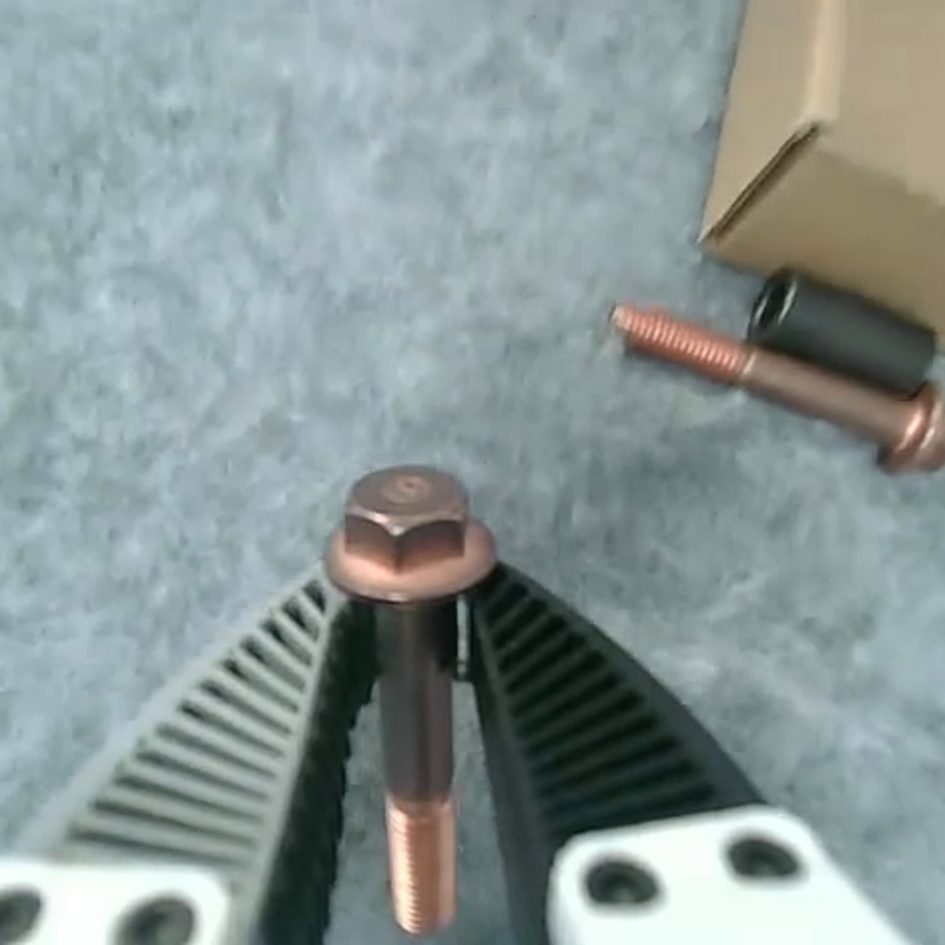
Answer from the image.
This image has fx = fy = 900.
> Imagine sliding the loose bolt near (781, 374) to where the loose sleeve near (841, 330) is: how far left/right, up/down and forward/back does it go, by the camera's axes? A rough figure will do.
1 centimeter to the right, then 1 centimeter up, then 0 centimeters back
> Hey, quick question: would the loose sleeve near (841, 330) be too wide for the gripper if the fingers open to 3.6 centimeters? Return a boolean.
false
